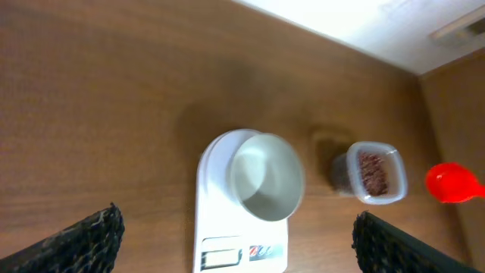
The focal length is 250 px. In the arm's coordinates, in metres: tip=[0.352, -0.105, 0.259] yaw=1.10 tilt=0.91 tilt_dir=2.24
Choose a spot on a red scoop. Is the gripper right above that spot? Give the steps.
Red scoop: at (453, 185)
Spot straight below the gripper: (141, 224)
Gap right in the picture ≈ 0.402 m
Gap up in the picture ≈ 0.057 m
Picture right, in the arm's axes = (cos(yaw), sin(yaw)) = (cos(1.10), sin(1.10)) = (0.454, 0.891)
Picture up, in the arm's axes = (-sin(yaw), cos(yaw)) = (-0.891, 0.454)
Move = gap right · picture right + gap up · picture up = 0.402 · (0.454, 0.891) + 0.057 · (-0.891, 0.454) = (0.132, 0.384) m
New position = tip + move = (0.352, -0.105) + (0.132, 0.384) = (0.484, 0.279) m
Length of the move = √(0.132² + 0.384²) = 0.406 m
Lined up (within 0.02 m)? 0.406 ≥ 0.02, so no
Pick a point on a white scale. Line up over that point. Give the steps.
White scale: at (241, 242)
Spot straight below the gripper: (141, 224)
Gap right in the picture ≈ 0.139 m
Gap up in the picture ≈ -0.024 m
Picture right, in the arm's axes = (cos(yaw), sin(yaw)) = (cos(1.10), sin(1.10)) = (0.454, 0.891)
Picture up, in the arm's axes = (-sin(yaw), cos(yaw)) = (-0.891, 0.454)
Move = gap right · picture right + gap up · picture up = 0.139 · (0.454, 0.891) + (-0.024) · (-0.891, 0.454) = (0.084, 0.113) m
New position = tip + move = (0.352, -0.105) + (0.084, 0.113) = (0.436, 0.008) m
Length of the move = √(0.084² + 0.113²) = 0.141 m
Lined up to begin with (within 0.02 m)? 0.141 ≥ 0.02, so no
